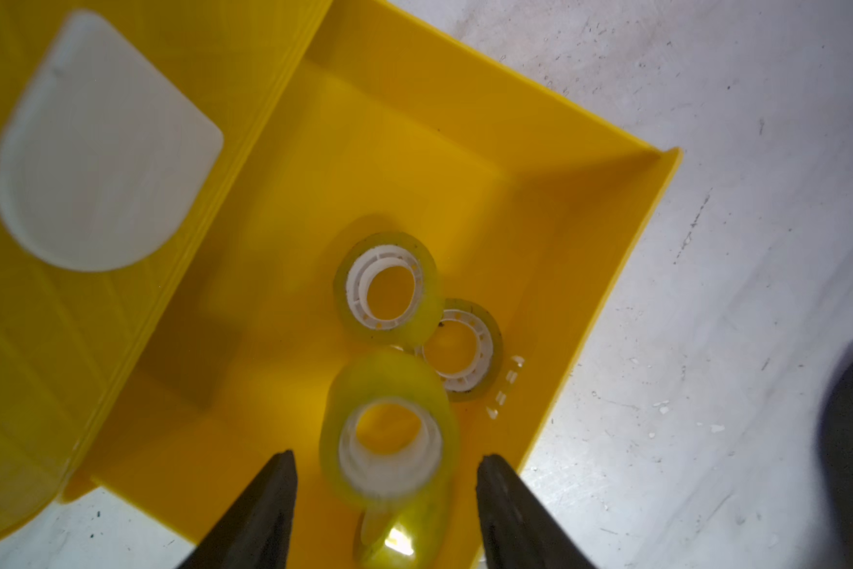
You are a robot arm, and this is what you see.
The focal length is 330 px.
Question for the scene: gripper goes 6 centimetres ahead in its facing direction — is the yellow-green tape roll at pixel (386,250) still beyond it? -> Yes
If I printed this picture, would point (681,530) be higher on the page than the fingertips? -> No
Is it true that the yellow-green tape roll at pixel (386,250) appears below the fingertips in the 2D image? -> No
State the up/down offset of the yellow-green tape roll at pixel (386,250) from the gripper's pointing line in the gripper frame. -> 3.7 centimetres up
